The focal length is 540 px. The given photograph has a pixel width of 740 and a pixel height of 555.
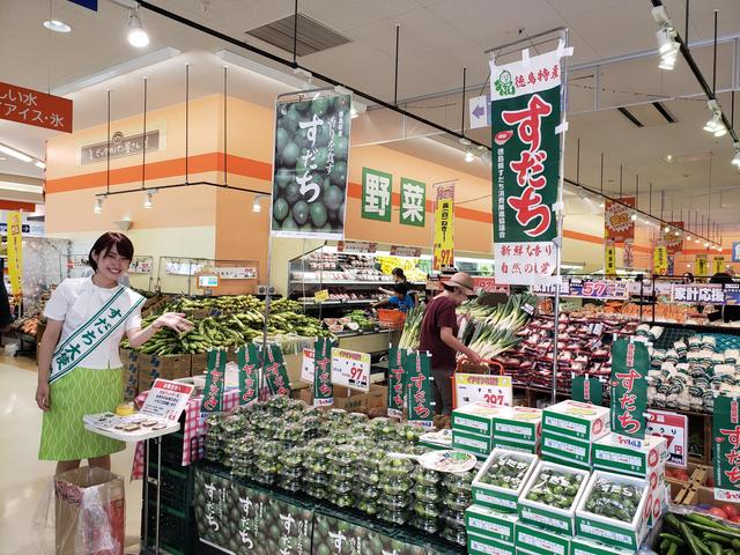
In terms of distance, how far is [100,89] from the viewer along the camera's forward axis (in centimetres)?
950

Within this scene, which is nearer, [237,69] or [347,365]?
[347,365]

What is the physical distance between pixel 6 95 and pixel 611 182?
612 inches

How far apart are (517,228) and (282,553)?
196 centimetres

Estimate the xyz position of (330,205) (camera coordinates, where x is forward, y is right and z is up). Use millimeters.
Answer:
(3301, -244, 442)

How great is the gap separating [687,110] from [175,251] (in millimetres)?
9758

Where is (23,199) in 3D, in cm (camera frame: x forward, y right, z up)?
(2095, -1346, 303)

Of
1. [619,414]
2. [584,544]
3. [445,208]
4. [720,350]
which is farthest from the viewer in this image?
[445,208]

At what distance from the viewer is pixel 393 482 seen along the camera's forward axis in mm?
2311

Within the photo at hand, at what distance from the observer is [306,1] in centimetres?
618

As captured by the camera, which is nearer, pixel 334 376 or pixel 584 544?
pixel 584 544

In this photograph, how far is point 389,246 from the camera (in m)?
12.0

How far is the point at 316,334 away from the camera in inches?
291

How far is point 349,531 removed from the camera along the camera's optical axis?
234 centimetres

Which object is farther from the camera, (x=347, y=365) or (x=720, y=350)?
(x=720, y=350)

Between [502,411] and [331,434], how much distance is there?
3.02ft

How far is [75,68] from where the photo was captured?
8531 mm

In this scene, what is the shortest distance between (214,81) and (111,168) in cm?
405

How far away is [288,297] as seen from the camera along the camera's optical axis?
9.54 metres

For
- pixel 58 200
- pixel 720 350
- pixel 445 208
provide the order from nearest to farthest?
pixel 720 350 → pixel 445 208 → pixel 58 200

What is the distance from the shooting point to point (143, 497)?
3244 millimetres

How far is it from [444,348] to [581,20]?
451cm

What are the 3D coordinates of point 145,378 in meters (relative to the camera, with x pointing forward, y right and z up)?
(6.16, -2.57, -1.16)
